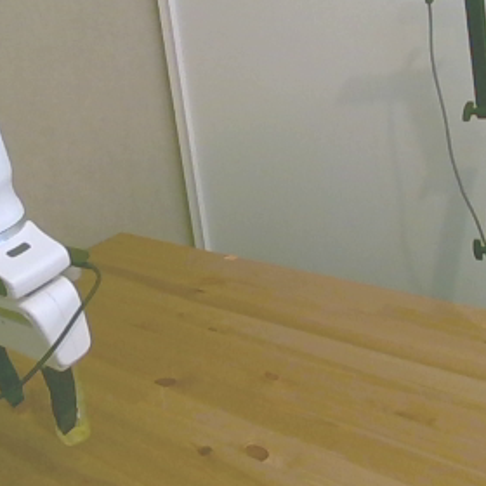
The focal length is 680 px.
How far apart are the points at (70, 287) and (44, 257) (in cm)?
3.6
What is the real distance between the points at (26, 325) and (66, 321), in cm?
4.2
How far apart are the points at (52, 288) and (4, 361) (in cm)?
17.1
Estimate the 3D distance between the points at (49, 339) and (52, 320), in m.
0.02
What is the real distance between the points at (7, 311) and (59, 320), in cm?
6.9
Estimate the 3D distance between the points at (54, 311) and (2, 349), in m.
0.16
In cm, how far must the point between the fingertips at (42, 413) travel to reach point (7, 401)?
4.4
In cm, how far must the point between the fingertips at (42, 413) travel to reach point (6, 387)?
4.9
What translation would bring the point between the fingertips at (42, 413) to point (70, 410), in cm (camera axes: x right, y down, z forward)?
3.7, -1.7, -3.6
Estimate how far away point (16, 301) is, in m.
0.59
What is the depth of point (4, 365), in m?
0.72
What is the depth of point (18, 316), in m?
0.63
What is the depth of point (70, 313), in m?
0.60
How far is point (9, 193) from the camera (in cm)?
62.0
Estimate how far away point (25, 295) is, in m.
0.59
